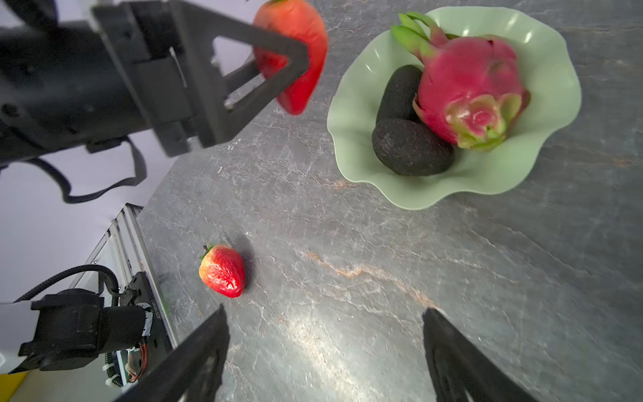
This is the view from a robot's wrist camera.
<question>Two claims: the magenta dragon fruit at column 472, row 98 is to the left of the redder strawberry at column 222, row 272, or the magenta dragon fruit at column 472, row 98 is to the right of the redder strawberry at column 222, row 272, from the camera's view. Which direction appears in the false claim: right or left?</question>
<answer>Left.</answer>
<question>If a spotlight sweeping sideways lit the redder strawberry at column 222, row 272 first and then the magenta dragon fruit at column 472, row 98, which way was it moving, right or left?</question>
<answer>Right.</answer>
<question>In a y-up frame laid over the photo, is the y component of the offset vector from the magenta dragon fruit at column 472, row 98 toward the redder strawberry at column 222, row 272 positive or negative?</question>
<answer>Negative.</answer>
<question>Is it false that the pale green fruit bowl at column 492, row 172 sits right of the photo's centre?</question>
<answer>No.</answer>
